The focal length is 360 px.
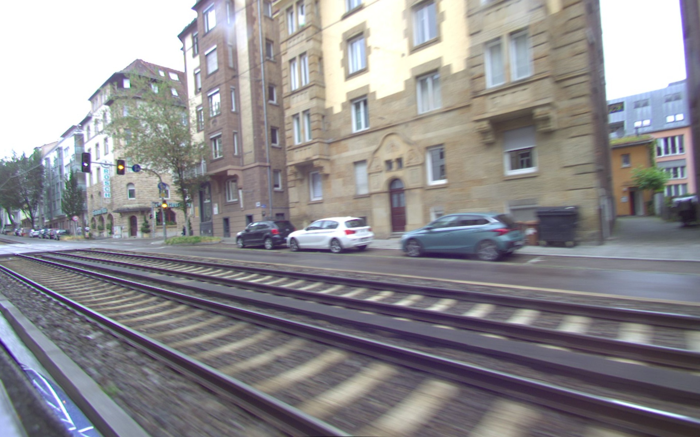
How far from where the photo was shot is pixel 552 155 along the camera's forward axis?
13.7 meters

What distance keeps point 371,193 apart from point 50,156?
88.2 meters

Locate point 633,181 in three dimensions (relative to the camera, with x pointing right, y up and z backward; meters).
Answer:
(23.90, 2.92, -30.10)

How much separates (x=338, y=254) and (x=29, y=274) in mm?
14487

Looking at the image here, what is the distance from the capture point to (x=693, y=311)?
5069 millimetres

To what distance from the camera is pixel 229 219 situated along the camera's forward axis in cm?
2881

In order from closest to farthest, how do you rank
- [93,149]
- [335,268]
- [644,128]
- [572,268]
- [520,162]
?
1. [572,268]
2. [335,268]
3. [520,162]
4. [644,128]
5. [93,149]

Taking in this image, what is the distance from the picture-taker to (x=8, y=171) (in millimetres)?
65344

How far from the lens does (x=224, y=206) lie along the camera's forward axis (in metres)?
29.2

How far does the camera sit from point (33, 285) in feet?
42.6

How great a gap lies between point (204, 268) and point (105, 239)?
44.9m

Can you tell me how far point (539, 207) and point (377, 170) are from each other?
7.84 meters

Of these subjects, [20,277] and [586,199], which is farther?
[20,277]

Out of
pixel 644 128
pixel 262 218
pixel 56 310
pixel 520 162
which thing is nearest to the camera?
pixel 56 310

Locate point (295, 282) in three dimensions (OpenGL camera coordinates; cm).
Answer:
(-129, -164, -946)

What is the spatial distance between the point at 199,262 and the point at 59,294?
695 centimetres

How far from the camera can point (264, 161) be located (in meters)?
26.4

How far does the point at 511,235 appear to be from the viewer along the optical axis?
421 inches

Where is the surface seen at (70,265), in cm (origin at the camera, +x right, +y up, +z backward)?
(-1422, -242, -1888)

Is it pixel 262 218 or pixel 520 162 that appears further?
pixel 262 218

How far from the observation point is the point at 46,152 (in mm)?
78393

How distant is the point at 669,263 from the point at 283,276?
10.4m

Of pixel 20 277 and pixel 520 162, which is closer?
pixel 20 277
